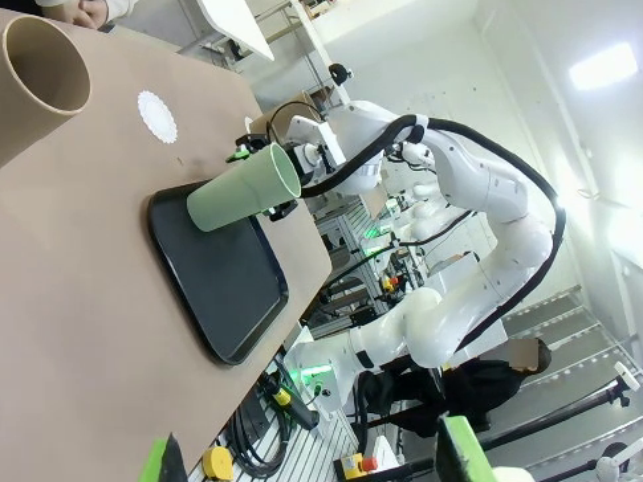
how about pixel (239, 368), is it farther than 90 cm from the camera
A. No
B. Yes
A

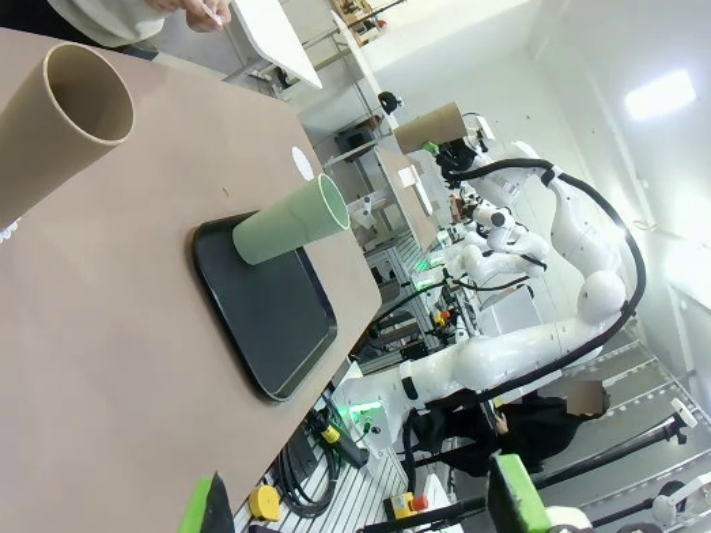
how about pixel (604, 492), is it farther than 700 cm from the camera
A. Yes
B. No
B

